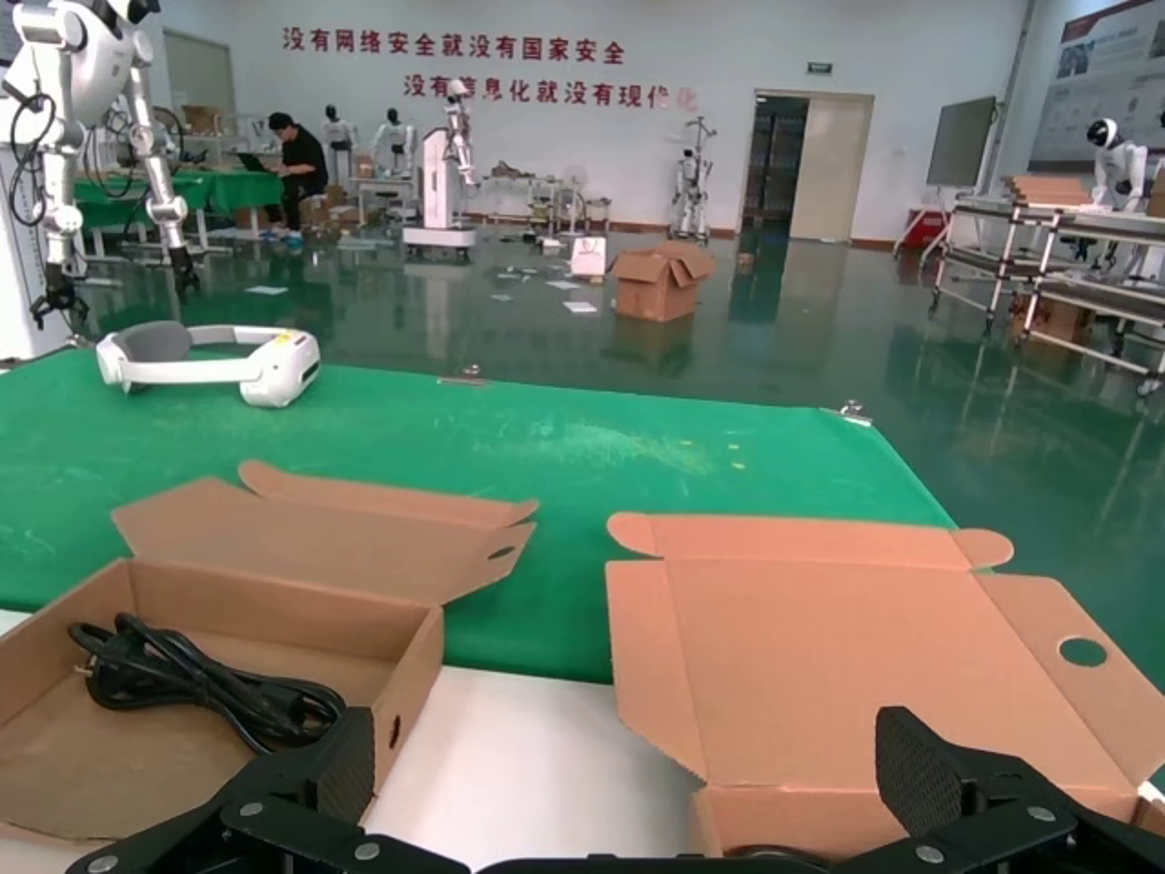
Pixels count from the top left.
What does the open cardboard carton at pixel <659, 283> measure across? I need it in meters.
0.518 meters
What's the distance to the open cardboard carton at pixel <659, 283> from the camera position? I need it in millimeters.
4031 millimeters
